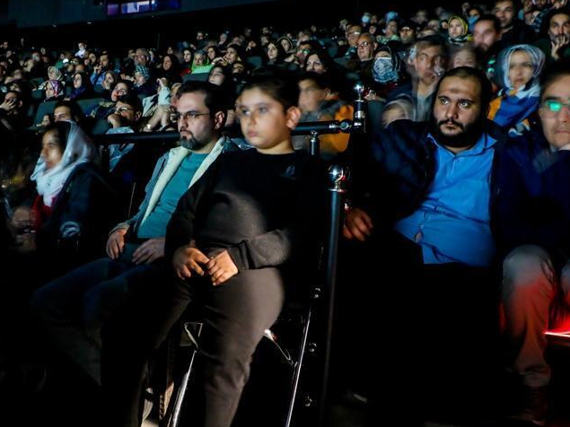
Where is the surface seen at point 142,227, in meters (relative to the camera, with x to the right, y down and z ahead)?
(-0.63, 0.06, 2.72)

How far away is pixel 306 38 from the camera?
363 inches

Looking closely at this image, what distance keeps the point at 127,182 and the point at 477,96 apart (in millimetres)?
1852

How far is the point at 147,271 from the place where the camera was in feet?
7.90

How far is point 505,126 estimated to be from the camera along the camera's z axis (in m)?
3.37

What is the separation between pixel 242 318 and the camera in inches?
78.1

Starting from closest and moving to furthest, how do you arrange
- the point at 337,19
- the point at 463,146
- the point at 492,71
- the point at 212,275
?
the point at 212,275 → the point at 463,146 → the point at 492,71 → the point at 337,19

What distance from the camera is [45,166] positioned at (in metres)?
3.23

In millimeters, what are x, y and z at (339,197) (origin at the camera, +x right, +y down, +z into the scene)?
(167, -50, 2036)

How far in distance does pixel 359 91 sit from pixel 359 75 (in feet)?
12.0

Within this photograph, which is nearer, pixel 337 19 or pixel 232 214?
pixel 232 214

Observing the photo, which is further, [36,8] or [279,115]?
[36,8]

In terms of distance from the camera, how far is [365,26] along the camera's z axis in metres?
9.75

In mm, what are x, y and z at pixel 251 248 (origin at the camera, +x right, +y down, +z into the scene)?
(-109, 112, 2007)

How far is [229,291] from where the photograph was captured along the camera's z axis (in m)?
2.01

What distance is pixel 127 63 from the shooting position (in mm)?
9902

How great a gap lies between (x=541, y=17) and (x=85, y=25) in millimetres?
12213

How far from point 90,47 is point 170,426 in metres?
14.8

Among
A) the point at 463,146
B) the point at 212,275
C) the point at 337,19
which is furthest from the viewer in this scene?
the point at 337,19

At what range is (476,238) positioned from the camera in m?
2.36

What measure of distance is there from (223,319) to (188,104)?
109 centimetres

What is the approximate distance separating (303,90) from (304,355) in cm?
195
